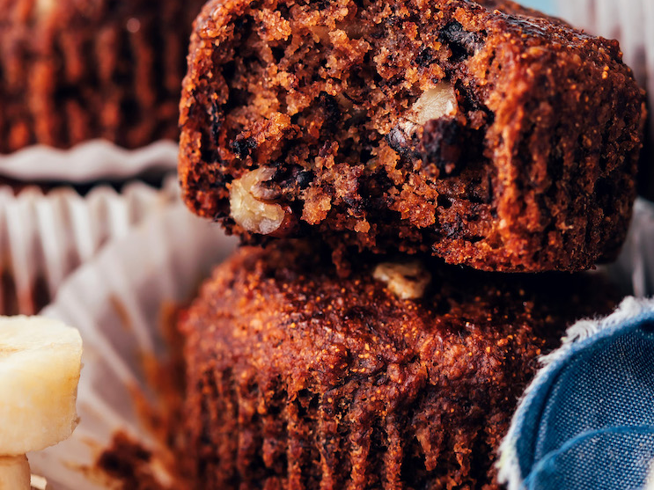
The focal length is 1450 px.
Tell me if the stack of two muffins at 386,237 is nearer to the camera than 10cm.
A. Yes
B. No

B

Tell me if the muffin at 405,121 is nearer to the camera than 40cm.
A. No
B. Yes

B

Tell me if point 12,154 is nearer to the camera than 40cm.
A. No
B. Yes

B

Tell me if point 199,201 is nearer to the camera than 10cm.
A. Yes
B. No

B

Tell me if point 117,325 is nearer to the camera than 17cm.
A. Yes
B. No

B

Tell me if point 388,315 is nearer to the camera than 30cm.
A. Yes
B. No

A

